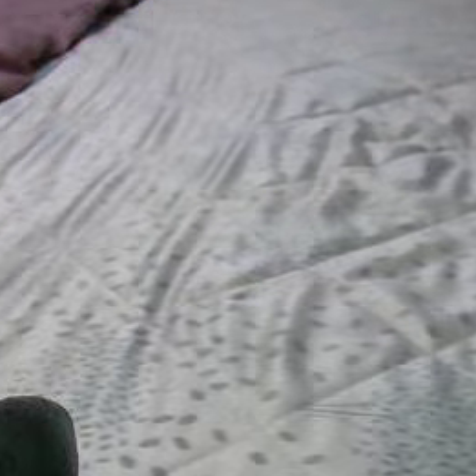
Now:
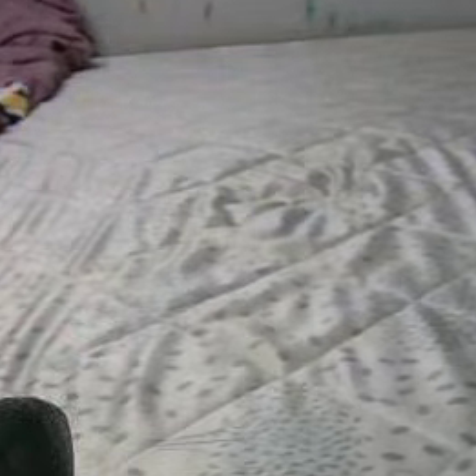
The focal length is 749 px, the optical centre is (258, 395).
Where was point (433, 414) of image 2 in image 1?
out of view
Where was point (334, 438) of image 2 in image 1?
out of view
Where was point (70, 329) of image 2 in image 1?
[210, 262]
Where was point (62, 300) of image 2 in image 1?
[200, 226]
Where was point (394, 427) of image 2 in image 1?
out of view
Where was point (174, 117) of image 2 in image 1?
[303, 25]
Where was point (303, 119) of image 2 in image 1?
[443, 49]
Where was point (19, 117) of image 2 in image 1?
out of view
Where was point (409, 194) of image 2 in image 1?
out of view
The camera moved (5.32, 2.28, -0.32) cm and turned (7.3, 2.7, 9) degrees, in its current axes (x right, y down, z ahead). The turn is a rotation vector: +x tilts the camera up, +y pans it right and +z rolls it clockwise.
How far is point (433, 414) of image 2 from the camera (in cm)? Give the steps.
In image 1: out of view, so can't triangulate
Depth: about 31.6 cm
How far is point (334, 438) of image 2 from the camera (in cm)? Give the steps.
In image 1: out of view, so can't triangulate
Depth: about 30.9 cm
